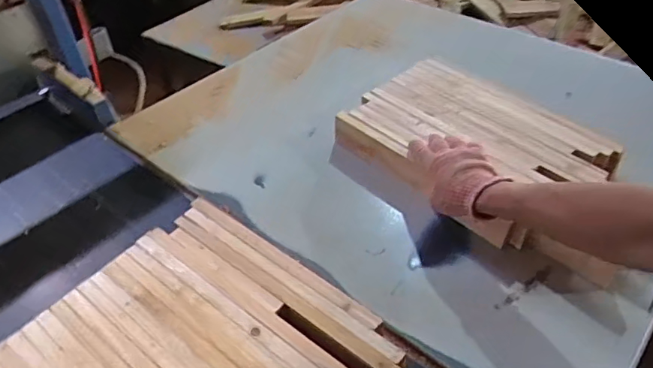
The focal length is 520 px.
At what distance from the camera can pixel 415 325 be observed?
656mm

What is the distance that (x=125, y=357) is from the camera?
1.911 ft

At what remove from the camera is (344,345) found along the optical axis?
584 millimetres

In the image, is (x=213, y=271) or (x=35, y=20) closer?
(x=213, y=271)

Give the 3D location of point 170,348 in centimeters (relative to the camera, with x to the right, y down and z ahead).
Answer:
(-17.7, 18.7, 58.8)

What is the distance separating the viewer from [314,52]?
4.091ft

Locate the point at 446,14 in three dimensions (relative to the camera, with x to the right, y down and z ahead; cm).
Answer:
(33.7, -47.6, 145.0)

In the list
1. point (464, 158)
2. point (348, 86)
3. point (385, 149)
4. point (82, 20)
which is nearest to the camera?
point (464, 158)

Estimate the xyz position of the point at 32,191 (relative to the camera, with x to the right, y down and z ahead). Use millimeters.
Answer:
(-510, 12, 896)

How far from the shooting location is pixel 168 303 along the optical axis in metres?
0.634

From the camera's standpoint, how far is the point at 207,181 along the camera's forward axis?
2.893 ft

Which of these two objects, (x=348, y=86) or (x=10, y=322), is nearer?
(x=10, y=322)

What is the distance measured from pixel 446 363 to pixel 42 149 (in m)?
0.957

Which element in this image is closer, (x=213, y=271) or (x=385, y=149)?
(x=213, y=271)

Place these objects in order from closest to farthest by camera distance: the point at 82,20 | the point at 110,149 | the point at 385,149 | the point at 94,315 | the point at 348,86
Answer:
the point at 94,315, the point at 385,149, the point at 110,149, the point at 82,20, the point at 348,86

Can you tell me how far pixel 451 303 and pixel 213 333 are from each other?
0.306 m

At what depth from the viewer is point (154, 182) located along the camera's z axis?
914 millimetres

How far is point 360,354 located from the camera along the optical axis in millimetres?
573

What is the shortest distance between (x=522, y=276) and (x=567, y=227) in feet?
0.498

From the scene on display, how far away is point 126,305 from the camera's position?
2.069ft

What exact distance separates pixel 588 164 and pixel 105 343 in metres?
0.711

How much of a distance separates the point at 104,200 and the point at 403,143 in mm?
507

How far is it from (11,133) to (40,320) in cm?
63.4
